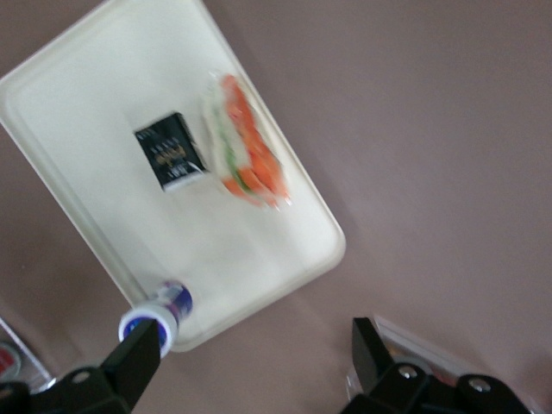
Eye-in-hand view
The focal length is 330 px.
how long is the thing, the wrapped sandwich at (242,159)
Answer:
approximately 14.5 cm
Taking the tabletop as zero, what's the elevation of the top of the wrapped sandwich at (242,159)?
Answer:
approximately 4.4 cm
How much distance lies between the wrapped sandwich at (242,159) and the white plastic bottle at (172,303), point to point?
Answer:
approximately 17.7 cm
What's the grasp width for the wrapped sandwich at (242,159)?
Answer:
approximately 6.7 cm
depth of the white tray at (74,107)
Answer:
approximately 38.0 cm
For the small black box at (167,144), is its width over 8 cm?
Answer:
no
